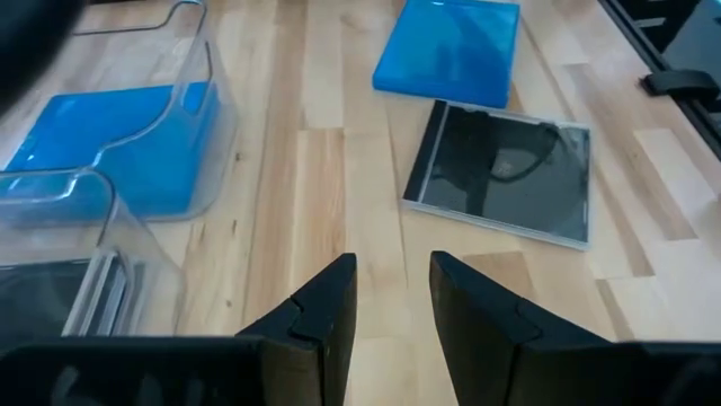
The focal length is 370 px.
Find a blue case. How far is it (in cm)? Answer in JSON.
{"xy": [446, 60], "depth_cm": 40.5}
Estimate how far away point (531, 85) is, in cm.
39.1
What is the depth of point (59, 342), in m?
0.04
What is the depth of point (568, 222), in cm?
28.8
